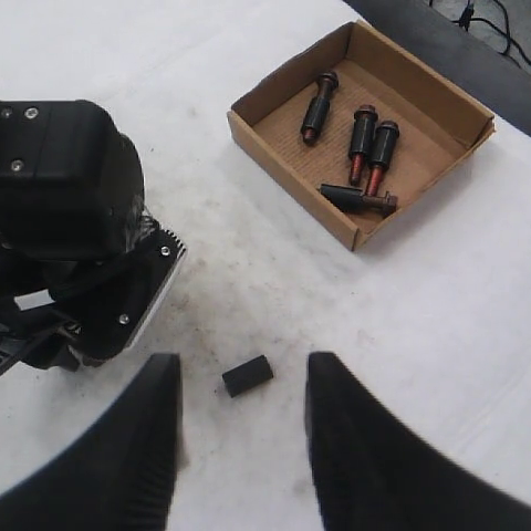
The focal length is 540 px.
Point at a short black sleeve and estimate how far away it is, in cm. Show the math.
Location: (249, 375)
Opposite edges: (226, 387), (270, 365)
Apparent size = sqrt((270 - 226)^2 + (387 - 365)^2) = 49 px
Real size ≈ 3.5 cm
Depth = focal length * real size / apparent size = 540 * 3.5 / 49 = 38.6 cm
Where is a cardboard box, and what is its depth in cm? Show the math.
Location: (282, 137)
Opposite edges: (286, 191), (423, 63)
Apparent size = sqrt((423 - 286)^2 + (191 - 63)^2) = 187 px
Real size ≈ 15.7 cm
Depth = focal length * real size / apparent size = 540 * 15.7 / 187 = 45.3 cm
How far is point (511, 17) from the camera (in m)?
1.486
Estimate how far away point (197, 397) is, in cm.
39.2
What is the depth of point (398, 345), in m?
0.401
